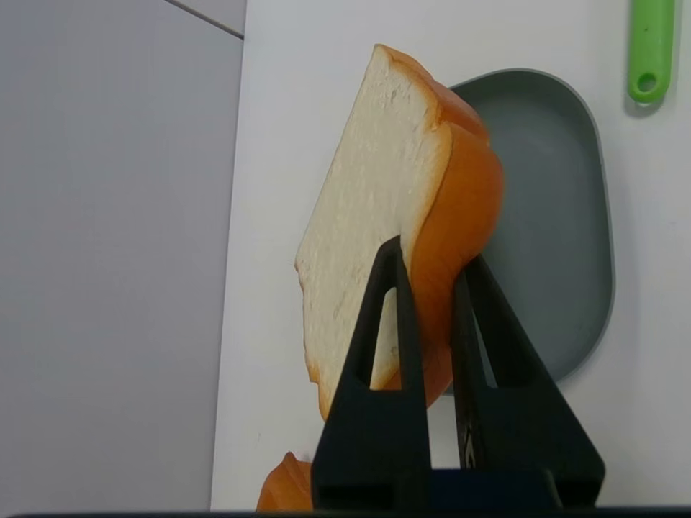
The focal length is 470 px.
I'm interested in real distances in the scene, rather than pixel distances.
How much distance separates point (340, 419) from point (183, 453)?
302mm

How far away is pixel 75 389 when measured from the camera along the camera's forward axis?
296mm

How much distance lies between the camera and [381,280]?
0.441 feet

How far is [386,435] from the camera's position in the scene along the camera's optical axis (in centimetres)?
8.8

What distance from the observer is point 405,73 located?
162 mm

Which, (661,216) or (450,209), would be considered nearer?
(450,209)

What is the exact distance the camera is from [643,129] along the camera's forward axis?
16.7cm

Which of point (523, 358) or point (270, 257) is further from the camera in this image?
point (270, 257)

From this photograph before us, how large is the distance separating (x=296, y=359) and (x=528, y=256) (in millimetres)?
168

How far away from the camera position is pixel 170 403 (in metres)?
0.34

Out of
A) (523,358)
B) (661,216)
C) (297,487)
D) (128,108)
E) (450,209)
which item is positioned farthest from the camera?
(128,108)

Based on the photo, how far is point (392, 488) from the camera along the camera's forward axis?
7.9 cm

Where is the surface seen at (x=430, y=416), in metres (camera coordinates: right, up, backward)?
(0.046, -0.084, -0.245)

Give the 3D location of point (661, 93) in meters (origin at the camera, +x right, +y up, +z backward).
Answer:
(0.115, 0.060, -0.157)

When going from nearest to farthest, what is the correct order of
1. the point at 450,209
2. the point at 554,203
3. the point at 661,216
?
the point at 450,209
the point at 661,216
the point at 554,203

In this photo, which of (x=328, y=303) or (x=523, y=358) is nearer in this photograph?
(x=523, y=358)

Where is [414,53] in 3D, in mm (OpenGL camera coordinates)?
(38, 112, -251)

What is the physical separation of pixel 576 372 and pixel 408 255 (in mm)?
102

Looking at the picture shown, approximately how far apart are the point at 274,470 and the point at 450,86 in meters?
0.22

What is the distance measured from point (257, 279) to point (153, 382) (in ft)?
0.33

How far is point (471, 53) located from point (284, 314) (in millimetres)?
195

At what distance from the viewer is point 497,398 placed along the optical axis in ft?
0.30

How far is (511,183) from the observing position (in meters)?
0.20
